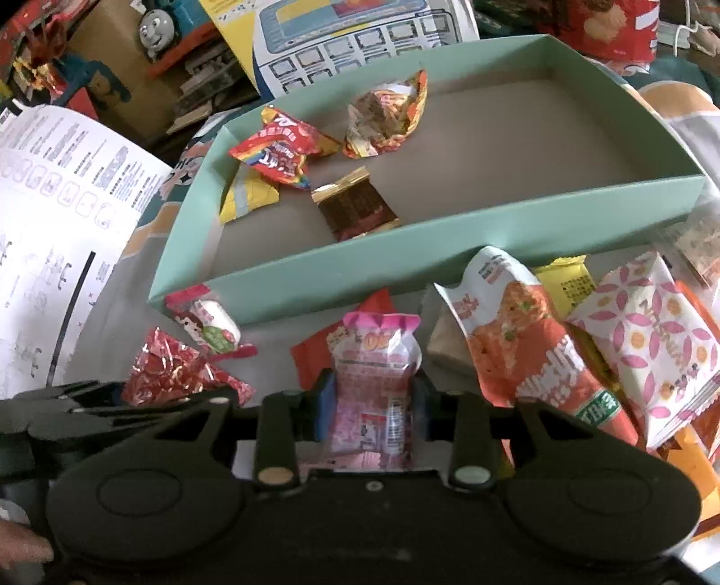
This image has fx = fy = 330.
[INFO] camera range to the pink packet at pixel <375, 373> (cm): 13.4
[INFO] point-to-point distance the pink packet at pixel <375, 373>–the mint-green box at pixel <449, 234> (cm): 7.8
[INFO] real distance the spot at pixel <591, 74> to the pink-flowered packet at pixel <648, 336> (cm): 24.0
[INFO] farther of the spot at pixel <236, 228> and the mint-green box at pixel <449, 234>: spot at pixel <236, 228>
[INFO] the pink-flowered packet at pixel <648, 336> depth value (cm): 10.9
